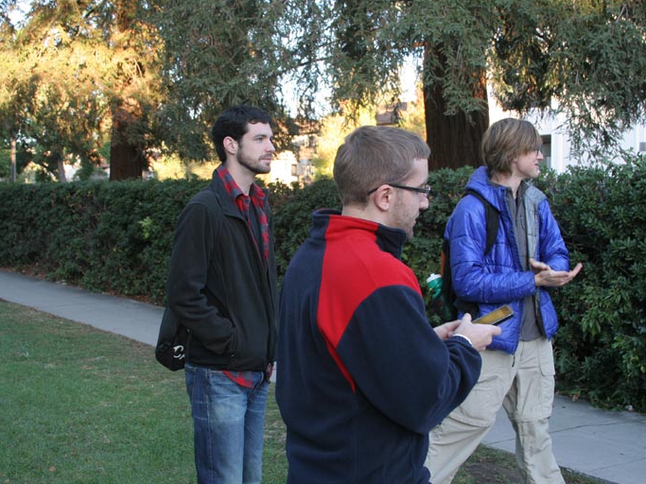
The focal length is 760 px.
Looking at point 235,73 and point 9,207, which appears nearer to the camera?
point 235,73

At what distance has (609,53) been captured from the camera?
27.4 ft

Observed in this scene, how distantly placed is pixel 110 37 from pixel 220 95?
652 centimetres

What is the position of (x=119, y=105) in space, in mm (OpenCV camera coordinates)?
(-3956, -2659, 14749)

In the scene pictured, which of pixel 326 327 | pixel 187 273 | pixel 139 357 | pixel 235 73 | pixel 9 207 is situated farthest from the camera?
pixel 9 207

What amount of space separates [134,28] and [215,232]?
12.3m

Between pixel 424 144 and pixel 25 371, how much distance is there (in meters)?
6.33

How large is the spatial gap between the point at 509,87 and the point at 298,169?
28.4 meters

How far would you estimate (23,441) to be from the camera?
5.36 meters

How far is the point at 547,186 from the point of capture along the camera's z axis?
6659mm

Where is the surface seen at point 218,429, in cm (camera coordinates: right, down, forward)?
(-43, 77, 310)

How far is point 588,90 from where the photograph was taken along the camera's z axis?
8.55 meters

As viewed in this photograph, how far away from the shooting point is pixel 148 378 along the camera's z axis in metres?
7.40

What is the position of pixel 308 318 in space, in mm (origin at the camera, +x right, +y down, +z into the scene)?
(-39, 207, 2073)

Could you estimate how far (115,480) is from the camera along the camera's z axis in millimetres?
4686

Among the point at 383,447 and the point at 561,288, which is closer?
the point at 383,447

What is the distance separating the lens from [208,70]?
983 cm

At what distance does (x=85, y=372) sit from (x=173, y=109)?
4.46 metres

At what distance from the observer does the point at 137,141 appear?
1548cm

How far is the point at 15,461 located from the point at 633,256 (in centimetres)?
471

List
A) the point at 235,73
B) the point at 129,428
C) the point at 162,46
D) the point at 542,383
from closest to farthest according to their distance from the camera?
the point at 542,383, the point at 129,428, the point at 235,73, the point at 162,46

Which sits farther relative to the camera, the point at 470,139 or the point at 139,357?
the point at 470,139

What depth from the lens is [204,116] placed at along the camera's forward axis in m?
11.1
